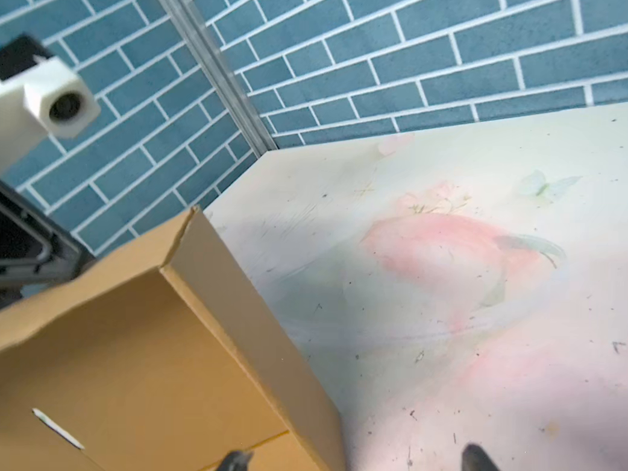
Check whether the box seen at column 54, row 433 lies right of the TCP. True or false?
false

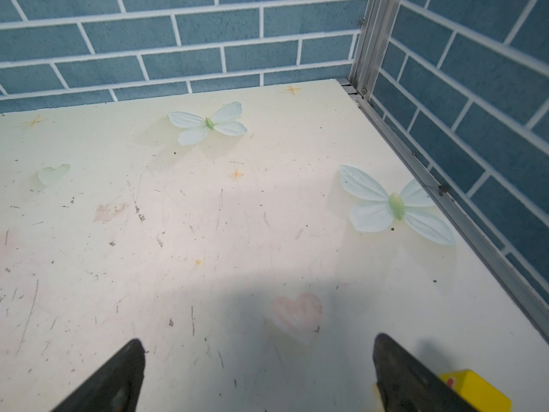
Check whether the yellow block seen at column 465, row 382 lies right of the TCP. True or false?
true

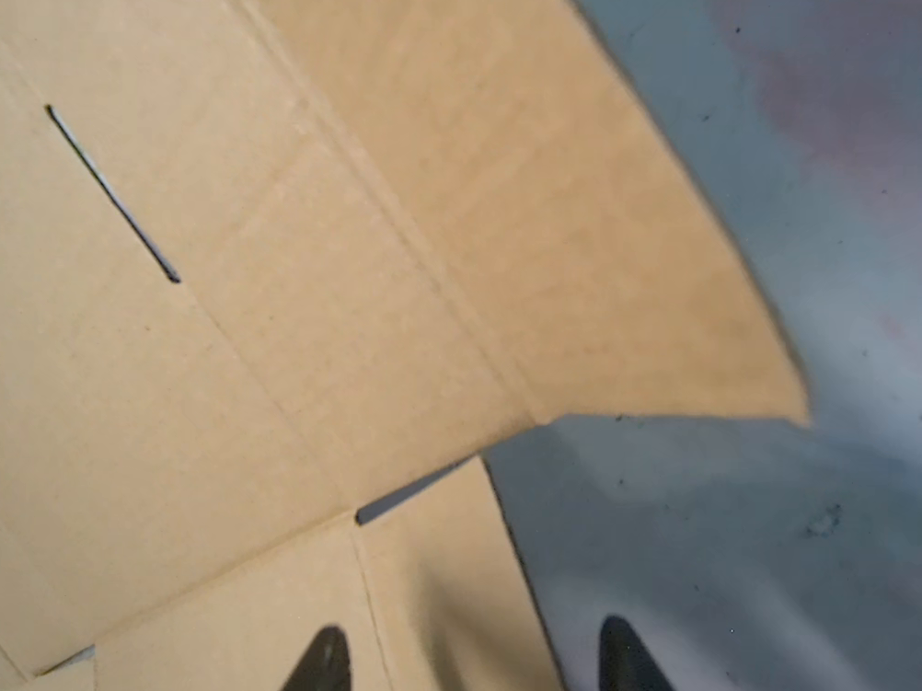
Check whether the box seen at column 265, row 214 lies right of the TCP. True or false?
false

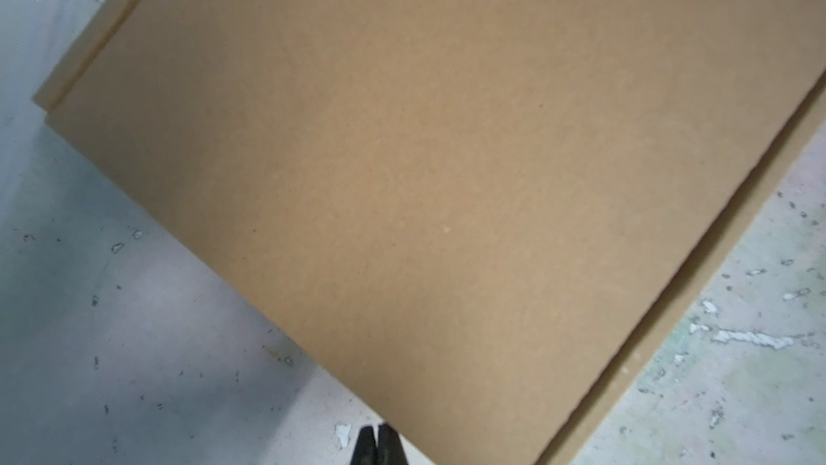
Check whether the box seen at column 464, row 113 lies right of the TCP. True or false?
true

